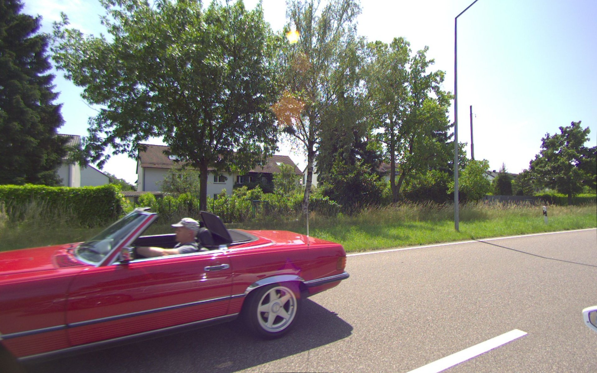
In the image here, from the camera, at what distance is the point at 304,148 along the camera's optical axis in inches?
779

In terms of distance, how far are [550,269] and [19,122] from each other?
84.1ft

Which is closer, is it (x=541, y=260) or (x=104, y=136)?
(x=541, y=260)

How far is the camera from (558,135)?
36302 millimetres

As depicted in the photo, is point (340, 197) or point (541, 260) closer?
point (541, 260)

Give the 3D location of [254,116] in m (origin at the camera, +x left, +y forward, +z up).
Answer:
(1.84, 12.05, 2.73)

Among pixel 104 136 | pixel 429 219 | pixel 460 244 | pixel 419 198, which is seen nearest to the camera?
pixel 460 244

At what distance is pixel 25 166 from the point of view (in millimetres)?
18675

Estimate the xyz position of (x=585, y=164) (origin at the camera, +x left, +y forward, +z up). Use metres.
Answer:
(-32.02, 34.39, 2.63)

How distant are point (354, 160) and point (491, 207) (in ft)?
31.7

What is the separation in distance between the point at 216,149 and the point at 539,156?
4040cm

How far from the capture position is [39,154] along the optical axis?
19.4m

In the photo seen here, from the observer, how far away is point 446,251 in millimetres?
8000

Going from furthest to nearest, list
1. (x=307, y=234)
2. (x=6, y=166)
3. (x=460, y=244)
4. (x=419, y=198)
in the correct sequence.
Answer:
(x=419, y=198) > (x=6, y=166) > (x=460, y=244) > (x=307, y=234)

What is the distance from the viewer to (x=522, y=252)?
25.5ft

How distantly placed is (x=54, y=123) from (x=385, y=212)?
75.0ft

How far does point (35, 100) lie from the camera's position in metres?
19.9

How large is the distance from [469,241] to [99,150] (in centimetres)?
1382

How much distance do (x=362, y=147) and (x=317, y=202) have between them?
8.94 meters

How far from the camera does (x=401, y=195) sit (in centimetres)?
2556

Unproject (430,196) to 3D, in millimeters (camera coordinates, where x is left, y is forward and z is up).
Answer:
(-11623, 27404, -672)

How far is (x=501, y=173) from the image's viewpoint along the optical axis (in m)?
41.2

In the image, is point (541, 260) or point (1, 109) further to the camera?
point (1, 109)
